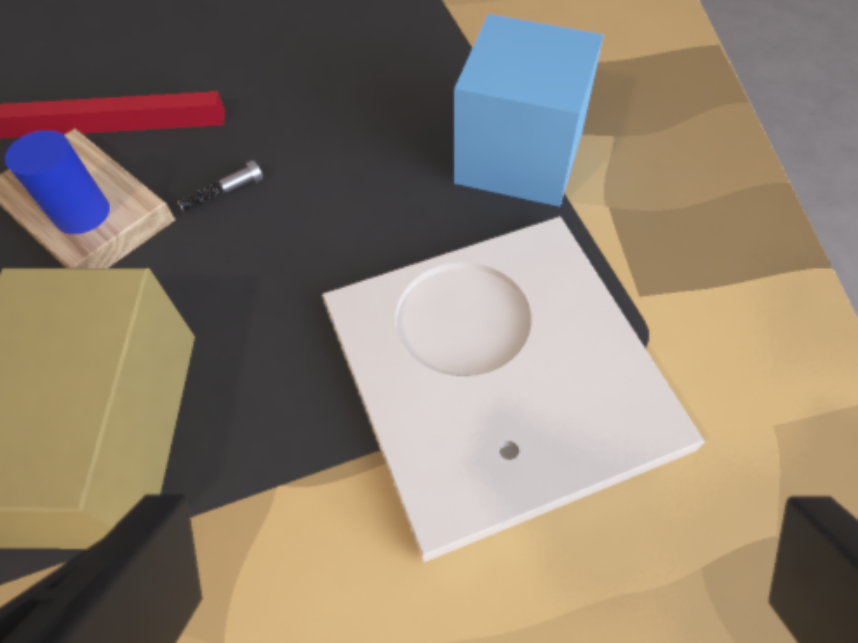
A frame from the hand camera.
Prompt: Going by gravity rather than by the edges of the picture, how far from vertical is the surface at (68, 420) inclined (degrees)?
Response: 90

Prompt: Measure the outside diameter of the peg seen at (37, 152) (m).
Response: 0.023

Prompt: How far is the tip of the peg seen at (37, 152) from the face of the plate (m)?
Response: 0.033

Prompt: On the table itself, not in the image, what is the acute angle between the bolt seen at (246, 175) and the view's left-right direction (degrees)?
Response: 34

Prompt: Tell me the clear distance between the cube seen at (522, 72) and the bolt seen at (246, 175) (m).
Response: 0.086

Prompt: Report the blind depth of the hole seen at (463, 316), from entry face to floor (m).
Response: 0.004

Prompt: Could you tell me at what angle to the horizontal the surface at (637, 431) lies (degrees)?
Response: 0

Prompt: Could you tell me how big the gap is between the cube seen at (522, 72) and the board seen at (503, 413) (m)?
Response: 0.013

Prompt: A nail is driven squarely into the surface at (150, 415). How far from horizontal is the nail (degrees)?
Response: 0

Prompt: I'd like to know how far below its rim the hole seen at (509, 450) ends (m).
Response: 0.005

